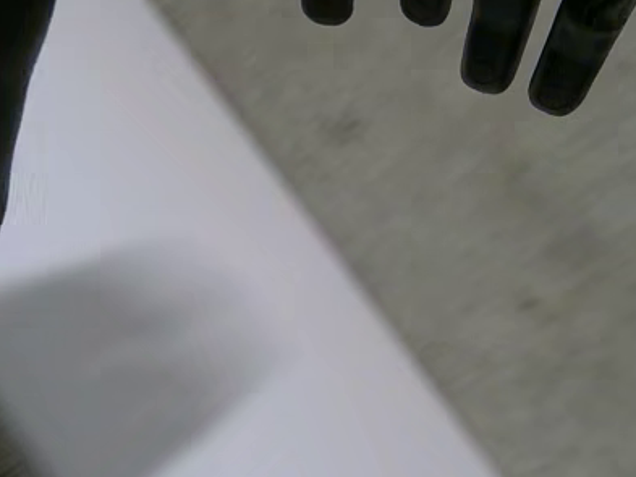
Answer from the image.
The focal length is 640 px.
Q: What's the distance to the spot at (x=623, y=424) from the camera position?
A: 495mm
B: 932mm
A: A: 495mm
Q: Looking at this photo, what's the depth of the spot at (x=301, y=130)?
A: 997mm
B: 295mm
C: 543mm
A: C: 543mm
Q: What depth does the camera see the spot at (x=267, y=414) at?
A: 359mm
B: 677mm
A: A: 359mm
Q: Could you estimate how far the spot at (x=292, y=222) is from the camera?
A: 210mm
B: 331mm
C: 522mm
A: C: 522mm
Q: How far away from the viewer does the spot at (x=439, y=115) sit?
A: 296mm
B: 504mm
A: B: 504mm
